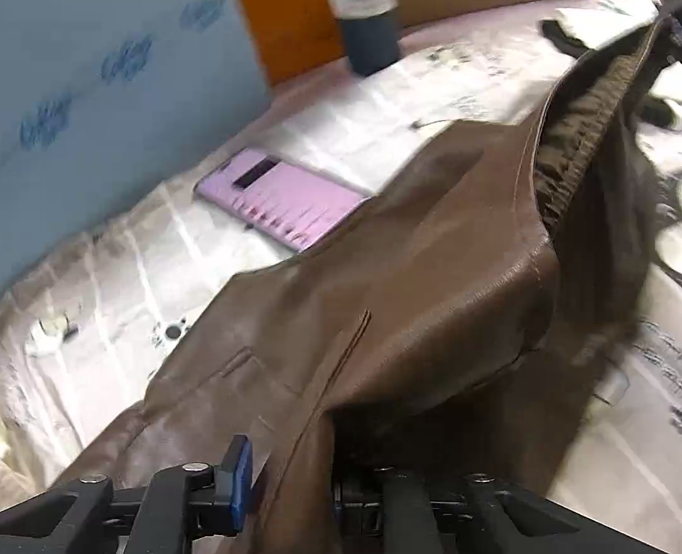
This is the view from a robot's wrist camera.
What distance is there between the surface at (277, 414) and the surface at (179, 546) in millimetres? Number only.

188

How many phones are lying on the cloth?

One

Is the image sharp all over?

No, parts of it are blurry, especially toward the edges and background.

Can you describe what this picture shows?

A black gripper is holding a brown leather-like garment over a pale, patterned cloth, with a phone lying next to it and a blue boxy object behind.

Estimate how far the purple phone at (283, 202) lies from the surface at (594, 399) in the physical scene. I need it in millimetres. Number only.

258

